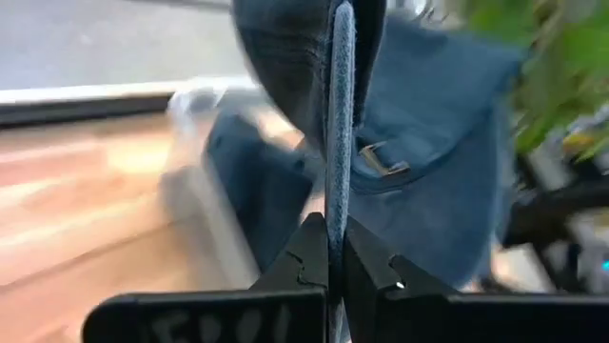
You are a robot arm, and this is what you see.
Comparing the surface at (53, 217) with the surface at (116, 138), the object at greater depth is the surface at (116, 138).
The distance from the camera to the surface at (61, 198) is twenty-nine centimetres.
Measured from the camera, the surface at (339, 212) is nine centimetres away.
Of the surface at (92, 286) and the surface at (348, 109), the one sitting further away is the surface at (92, 286).
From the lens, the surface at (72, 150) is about thirty-one centimetres away.
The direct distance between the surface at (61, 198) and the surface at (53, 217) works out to two centimetres.
